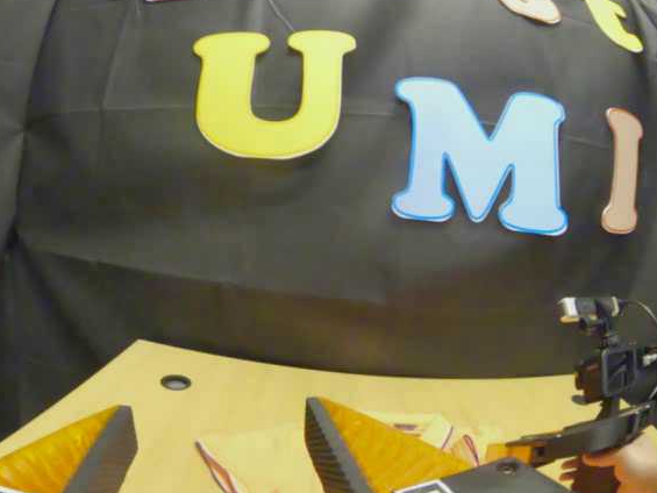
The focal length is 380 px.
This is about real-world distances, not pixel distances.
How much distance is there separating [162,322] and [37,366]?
18.48 inches

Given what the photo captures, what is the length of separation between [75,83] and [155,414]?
37.30 inches

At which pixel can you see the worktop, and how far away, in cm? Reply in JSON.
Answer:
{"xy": [161, 409], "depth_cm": 51.4}

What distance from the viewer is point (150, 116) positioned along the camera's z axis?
2.458 ft

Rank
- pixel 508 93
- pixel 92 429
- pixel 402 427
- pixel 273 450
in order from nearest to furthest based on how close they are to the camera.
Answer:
pixel 92 429, pixel 273 450, pixel 402 427, pixel 508 93

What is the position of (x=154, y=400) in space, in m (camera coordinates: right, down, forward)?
(-0.280, 0.306, 0.534)

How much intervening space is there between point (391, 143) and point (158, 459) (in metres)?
0.77

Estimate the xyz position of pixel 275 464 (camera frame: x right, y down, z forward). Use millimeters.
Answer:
(-51, 349, 440)

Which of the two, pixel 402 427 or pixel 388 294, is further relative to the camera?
pixel 388 294

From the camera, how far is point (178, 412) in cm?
52.0

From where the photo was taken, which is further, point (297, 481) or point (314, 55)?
point (314, 55)

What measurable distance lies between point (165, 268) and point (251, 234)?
0.21 metres

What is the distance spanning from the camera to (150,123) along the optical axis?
29.49 inches

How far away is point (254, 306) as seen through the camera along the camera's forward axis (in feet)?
2.51

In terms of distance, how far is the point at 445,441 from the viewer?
0.52 metres

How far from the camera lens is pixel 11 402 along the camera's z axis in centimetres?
69.6

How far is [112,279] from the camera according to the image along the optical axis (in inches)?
29.63

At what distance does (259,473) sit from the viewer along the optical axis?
0.41 meters
